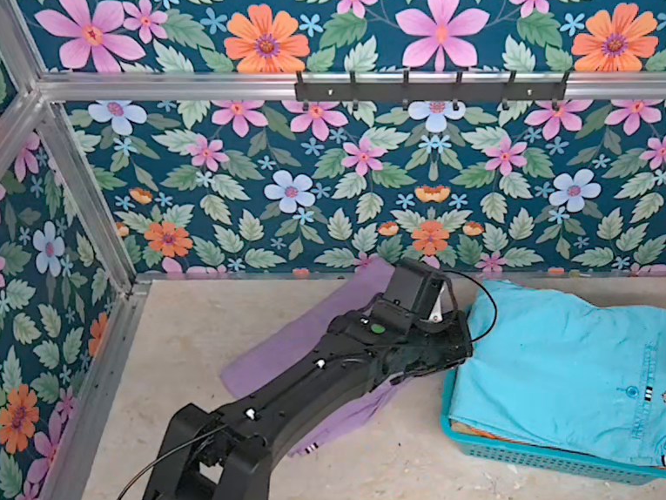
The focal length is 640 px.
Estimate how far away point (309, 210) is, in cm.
115.0
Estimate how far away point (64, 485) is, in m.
1.001
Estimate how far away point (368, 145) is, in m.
1.056
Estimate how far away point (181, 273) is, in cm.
126.0
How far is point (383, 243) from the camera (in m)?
1.213
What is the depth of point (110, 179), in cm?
110.0
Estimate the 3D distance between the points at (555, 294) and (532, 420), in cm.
19.8
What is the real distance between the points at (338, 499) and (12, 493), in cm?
47.8
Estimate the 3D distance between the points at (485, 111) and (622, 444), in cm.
54.8
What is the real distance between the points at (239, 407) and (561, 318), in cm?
52.5
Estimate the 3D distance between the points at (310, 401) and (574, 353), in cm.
38.5
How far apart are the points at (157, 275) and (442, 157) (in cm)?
60.9
